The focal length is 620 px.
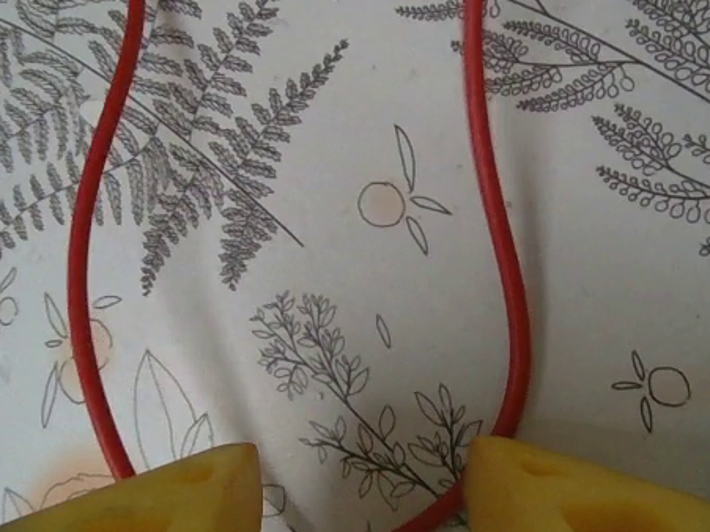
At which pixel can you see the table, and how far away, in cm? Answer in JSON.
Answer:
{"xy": [295, 145], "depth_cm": 11.1}

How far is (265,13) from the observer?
0.12 metres

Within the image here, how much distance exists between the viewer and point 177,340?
0.12 metres

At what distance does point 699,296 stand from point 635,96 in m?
0.03

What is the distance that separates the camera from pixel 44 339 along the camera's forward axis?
0.13 meters

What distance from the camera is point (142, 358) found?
0.12 m

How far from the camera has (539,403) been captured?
0.10m

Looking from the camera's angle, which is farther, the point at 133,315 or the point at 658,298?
the point at 133,315

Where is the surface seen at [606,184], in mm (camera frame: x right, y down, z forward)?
(38, -12, 93)

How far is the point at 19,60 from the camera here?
137mm

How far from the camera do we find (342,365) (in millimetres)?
106

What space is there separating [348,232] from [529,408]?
41 mm

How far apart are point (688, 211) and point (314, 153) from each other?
0.06 metres

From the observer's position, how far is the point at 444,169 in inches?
4.00

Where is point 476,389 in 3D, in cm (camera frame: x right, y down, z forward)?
(1.9, 1.9, 9.8)

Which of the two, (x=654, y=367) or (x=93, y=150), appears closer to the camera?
(x=654, y=367)
